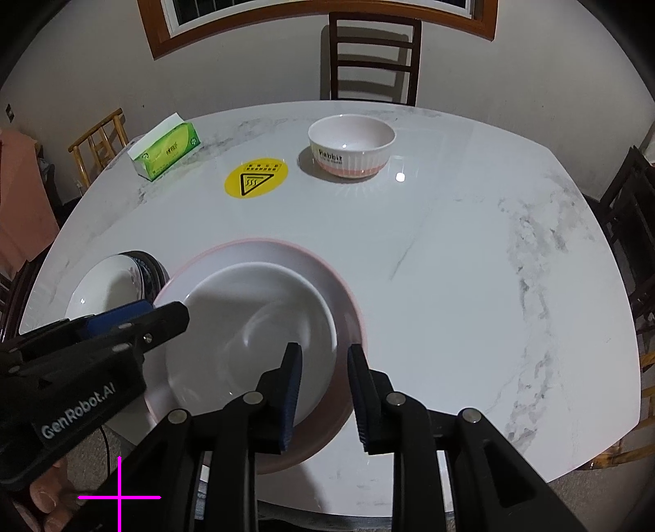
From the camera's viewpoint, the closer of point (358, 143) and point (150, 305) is point (150, 305).
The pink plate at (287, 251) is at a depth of 16 cm.
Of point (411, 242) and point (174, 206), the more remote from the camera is point (174, 206).
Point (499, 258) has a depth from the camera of 25 cm.
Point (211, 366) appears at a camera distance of 16 cm.
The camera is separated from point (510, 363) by 19 cm.
